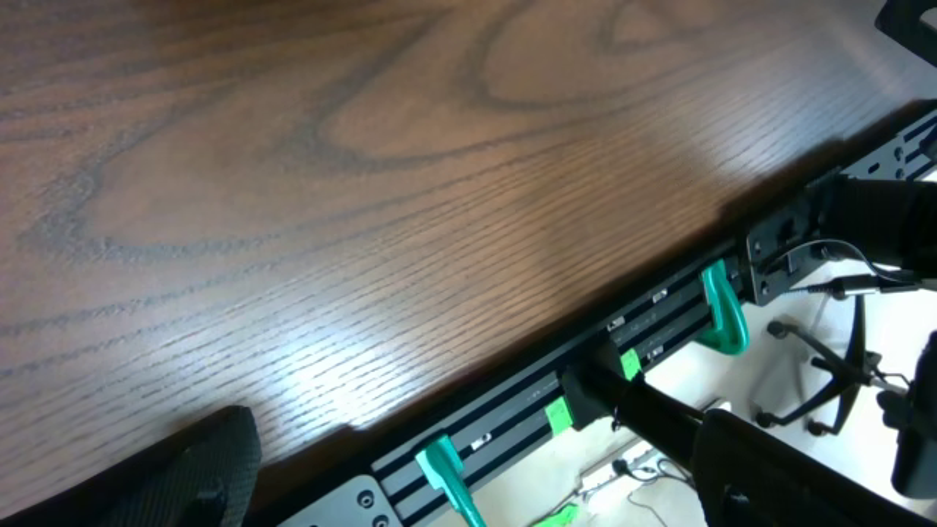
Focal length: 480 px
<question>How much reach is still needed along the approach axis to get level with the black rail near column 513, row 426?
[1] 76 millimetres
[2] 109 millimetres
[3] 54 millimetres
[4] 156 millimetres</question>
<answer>4</answer>
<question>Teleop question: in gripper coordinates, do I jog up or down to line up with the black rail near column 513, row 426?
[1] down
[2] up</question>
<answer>1</answer>
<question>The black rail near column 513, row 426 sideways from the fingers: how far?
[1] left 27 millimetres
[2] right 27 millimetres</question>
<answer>2</answer>
